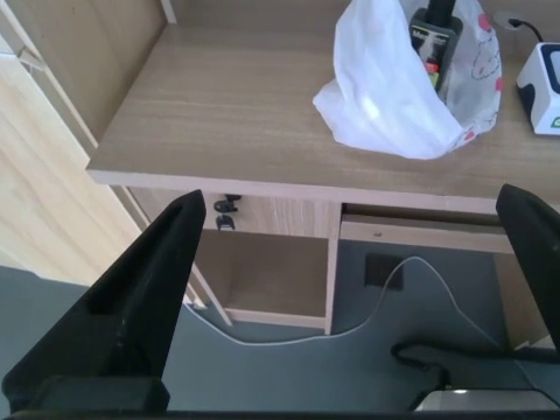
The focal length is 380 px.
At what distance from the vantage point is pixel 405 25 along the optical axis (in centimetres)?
40.9

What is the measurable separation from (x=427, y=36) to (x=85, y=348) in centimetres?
50.1

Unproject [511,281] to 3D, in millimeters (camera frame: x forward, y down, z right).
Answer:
(974, 198, 639)

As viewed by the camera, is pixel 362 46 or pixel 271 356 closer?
pixel 362 46

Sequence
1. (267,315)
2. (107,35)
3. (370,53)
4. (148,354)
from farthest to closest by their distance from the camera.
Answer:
(267,315), (107,35), (370,53), (148,354)

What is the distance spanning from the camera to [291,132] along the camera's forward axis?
1.607 ft

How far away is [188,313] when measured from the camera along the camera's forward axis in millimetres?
1095

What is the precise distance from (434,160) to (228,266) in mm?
633

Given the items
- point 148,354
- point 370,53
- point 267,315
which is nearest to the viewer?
point 148,354

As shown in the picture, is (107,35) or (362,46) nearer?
(362,46)

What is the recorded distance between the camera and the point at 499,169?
441mm

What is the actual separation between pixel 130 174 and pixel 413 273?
2.916 ft

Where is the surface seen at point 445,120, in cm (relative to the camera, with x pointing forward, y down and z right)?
(39.0, -9.6, 17.8)

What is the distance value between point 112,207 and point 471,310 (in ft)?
3.124

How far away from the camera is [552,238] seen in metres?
0.094

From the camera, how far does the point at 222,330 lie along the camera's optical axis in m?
1.055

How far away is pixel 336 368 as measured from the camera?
3.189 feet

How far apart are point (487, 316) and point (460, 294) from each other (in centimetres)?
9.2

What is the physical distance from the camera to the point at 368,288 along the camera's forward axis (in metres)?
1.083

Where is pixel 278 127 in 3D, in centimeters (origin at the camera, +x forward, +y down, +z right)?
(49.5, -10.8, -0.2)

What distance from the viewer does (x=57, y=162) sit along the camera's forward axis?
583mm

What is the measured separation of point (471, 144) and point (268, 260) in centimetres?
65.6

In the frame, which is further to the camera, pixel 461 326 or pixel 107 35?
pixel 461 326
